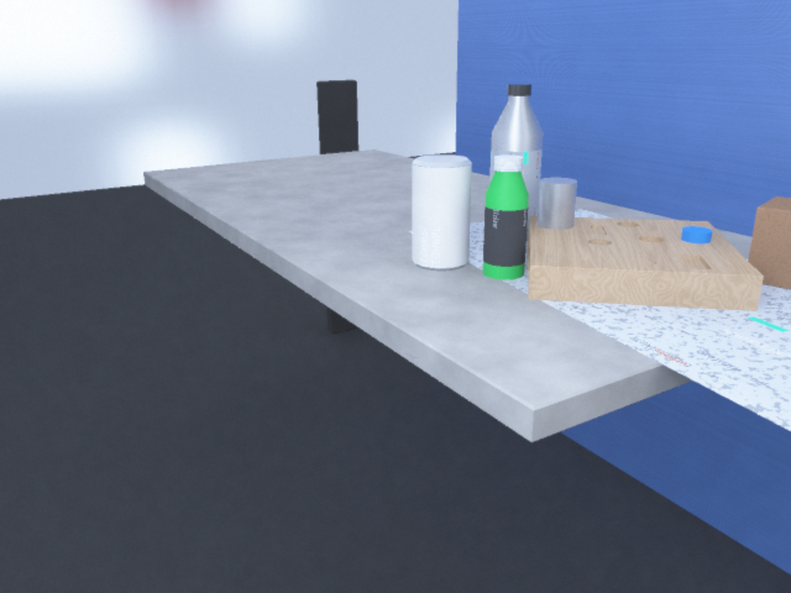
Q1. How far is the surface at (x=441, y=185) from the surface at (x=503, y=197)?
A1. Around 0.07 m

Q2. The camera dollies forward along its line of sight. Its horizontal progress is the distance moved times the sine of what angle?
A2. Around 70 degrees

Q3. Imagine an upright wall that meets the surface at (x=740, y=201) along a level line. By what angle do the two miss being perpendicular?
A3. Around 90 degrees

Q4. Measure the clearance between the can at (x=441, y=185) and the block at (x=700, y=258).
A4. Around 0.07 m

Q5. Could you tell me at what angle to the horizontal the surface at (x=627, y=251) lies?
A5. Around 0 degrees

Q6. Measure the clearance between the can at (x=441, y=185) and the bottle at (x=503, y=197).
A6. Around 0.02 m

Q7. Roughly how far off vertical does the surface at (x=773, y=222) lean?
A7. Around 0 degrees

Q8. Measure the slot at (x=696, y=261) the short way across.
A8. Around 0.02 m

